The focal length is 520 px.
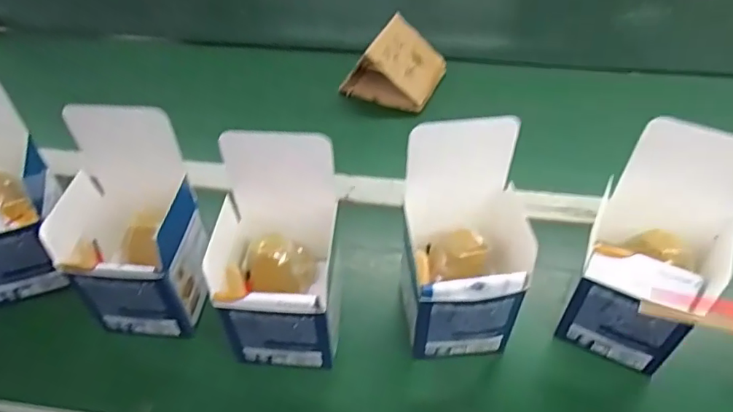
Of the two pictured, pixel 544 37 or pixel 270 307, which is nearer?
pixel 270 307

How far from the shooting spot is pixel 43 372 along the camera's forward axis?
481mm

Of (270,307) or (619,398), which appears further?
(619,398)

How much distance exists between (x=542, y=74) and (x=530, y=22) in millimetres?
90

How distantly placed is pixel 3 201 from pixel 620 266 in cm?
51.6

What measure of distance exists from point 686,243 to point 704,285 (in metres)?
0.042

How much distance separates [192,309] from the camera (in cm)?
45.1

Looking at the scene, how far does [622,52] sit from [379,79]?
1.522ft

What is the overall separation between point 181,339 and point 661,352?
0.397 metres

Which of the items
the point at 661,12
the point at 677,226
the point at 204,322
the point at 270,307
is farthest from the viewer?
the point at 661,12

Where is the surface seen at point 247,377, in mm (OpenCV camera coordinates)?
(-110, 158, 479)

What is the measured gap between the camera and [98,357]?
479 mm

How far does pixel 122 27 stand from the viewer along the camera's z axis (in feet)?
2.854

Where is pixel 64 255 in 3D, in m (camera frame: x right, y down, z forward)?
(-0.232, 0.038, 0.399)

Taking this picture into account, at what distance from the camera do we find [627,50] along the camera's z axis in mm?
857

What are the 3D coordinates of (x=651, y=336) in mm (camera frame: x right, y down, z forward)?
(216, 99, 395)

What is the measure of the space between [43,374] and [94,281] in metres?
0.149

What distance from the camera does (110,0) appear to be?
2.687 ft

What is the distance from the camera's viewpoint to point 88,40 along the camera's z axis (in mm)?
885

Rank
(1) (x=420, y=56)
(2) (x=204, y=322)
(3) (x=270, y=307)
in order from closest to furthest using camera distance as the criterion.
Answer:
(3) (x=270, y=307), (2) (x=204, y=322), (1) (x=420, y=56)

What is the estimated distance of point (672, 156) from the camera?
0.379m

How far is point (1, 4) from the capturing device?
32.06 inches
